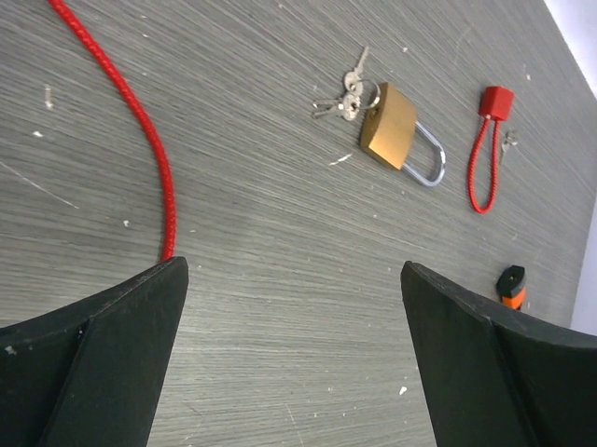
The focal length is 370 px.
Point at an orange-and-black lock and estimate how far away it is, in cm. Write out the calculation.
Pixel: (510, 286)
Endpoints: (496, 287), (524, 287)
Apparent size = 524 - 496 = 28 px
Actual size ≈ 3.4 cm
Distance = focal length * actual size / apparent size = 370 * 3.4 / 28 = 44.9 cm
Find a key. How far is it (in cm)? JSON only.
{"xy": [353, 84], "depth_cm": 27.8}
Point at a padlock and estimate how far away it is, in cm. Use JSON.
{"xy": [390, 125], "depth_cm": 28.7}
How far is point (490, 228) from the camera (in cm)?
44.4
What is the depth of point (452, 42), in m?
0.359
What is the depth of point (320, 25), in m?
0.257
